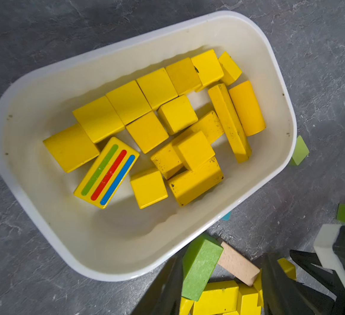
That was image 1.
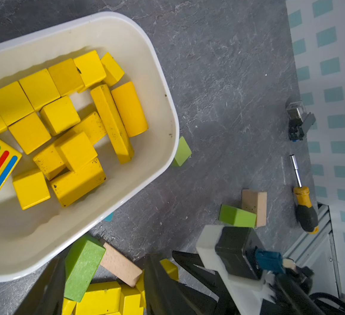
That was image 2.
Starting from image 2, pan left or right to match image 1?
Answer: left
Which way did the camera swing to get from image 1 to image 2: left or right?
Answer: right
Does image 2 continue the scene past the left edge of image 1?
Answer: no
